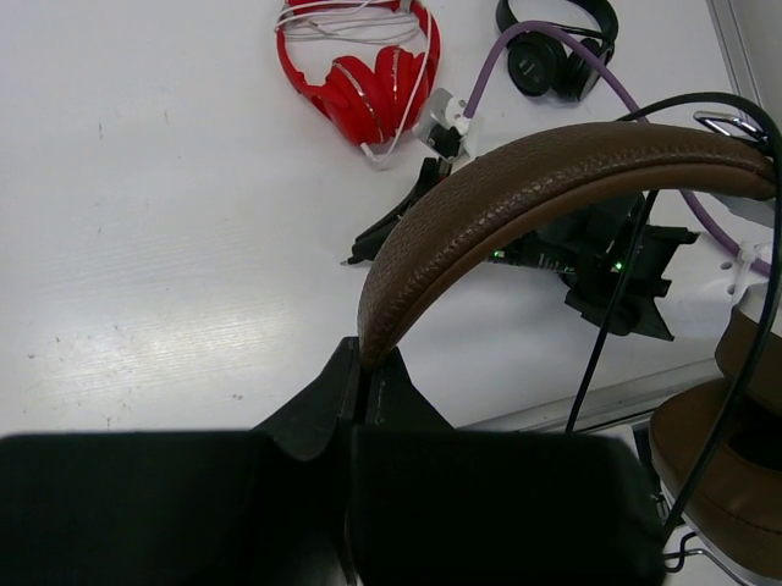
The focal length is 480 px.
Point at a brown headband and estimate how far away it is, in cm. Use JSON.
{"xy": [550, 173], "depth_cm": 10.0}
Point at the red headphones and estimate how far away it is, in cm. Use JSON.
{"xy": [364, 100], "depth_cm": 46.1}
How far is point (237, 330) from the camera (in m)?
0.479
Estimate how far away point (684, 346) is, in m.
0.581
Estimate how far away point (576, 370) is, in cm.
54.7
